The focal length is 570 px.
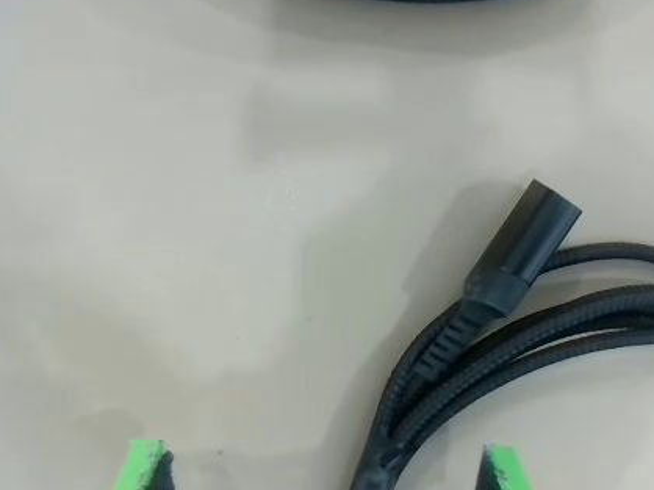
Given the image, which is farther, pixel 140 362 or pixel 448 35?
pixel 140 362

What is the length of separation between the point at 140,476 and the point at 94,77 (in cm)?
9.7

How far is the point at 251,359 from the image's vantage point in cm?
15.0

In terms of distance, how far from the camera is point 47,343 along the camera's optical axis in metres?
0.152

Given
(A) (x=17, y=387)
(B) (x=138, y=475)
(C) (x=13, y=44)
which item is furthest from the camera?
(A) (x=17, y=387)

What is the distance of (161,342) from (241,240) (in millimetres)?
37

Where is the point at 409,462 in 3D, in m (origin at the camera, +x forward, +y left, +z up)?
(0.155, -0.023, -0.063)

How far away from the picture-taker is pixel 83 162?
14.0cm

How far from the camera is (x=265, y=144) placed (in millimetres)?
137

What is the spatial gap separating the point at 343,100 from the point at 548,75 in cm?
5.1

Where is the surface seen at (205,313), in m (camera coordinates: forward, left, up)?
(0.147, 0.032, -0.018)

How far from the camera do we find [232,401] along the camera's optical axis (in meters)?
0.153

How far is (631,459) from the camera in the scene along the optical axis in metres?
0.152

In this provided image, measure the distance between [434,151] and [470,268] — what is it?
3.1 centimetres

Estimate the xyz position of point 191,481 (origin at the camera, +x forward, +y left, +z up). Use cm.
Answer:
(16.0, 4.2, -7.1)

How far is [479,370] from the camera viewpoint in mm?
130

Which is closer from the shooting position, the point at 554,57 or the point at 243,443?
the point at 554,57

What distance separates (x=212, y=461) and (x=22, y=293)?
7.5 cm

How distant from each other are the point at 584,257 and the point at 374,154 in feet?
0.195

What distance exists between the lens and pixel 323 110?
0.134 m

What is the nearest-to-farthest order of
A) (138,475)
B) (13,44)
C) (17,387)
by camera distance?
(138,475)
(13,44)
(17,387)

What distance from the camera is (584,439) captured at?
15.1 cm

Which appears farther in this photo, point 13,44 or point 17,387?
point 17,387
